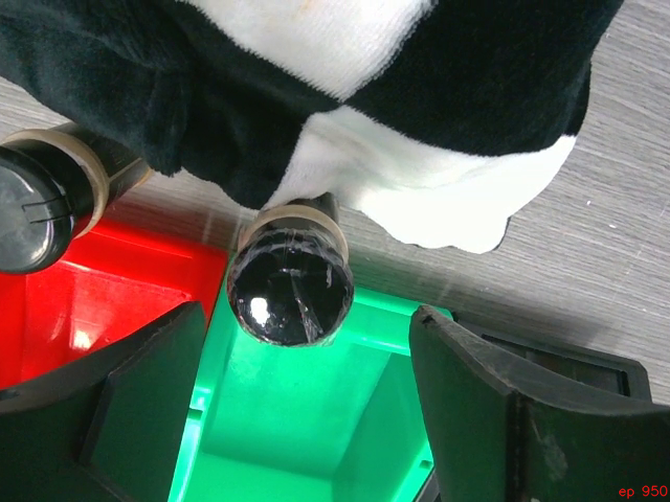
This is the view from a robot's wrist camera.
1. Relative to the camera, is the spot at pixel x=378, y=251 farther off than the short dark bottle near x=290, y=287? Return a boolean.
true
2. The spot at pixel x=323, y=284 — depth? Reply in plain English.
I'd estimate 14.2 centimeters.
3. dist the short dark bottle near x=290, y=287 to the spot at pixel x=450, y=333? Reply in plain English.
5.2 centimeters
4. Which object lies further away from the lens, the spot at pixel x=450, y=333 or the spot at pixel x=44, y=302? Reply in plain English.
It would be the spot at pixel x=44, y=302.
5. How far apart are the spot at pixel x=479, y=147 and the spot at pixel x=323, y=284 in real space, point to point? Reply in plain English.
It comes to 6.1 centimeters.
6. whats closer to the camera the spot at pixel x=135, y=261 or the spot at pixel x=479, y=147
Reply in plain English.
The spot at pixel x=479, y=147.
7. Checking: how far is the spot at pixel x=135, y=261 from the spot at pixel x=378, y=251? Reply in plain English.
Best guess: 12.7 centimeters.
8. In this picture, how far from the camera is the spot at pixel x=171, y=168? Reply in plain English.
The camera is 14.9 centimeters from the spot at pixel x=171, y=168.
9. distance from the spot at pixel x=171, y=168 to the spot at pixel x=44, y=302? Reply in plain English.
Approximately 16.7 centimeters.
